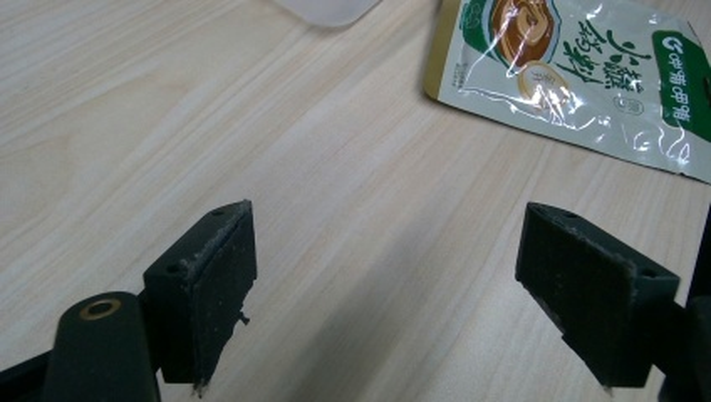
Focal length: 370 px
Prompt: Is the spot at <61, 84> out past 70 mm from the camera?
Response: yes

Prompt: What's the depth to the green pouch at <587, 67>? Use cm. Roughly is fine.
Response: 21 cm

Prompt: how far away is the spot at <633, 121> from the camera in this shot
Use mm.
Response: 198 mm

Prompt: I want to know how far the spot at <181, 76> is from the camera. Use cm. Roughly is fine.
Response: 17 cm

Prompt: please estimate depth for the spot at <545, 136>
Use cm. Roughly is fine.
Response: 19 cm

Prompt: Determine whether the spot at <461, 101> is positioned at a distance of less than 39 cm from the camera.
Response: yes

